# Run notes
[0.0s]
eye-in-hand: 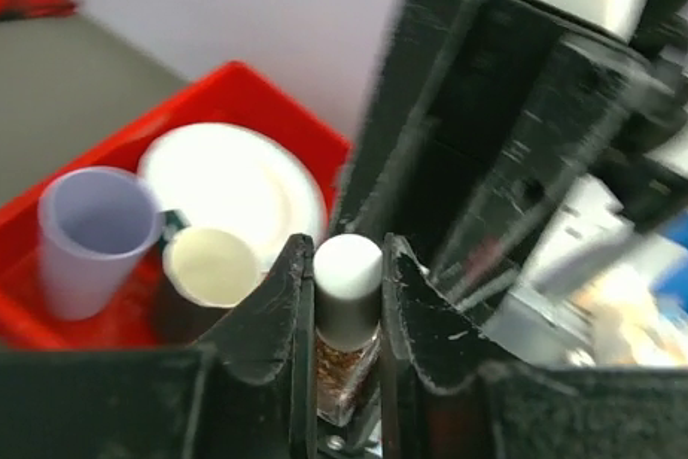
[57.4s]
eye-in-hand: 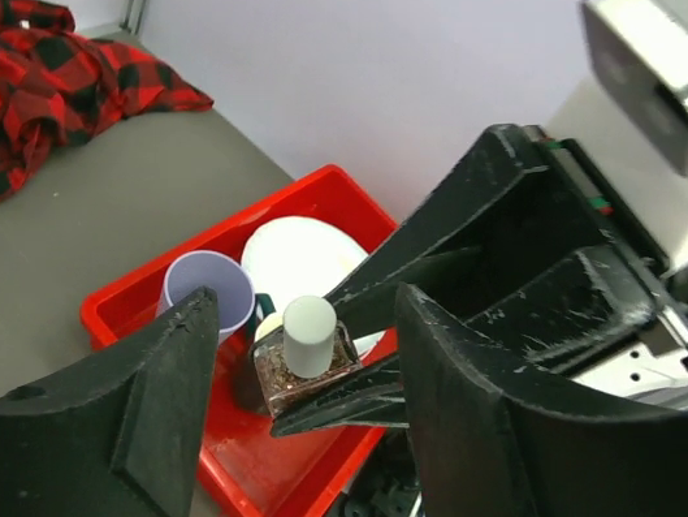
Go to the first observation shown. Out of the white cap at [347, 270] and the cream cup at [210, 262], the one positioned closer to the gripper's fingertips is the white cap.
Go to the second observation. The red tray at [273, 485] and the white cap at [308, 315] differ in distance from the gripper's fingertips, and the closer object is the white cap.
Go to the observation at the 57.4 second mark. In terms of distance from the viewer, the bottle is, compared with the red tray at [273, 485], closer.
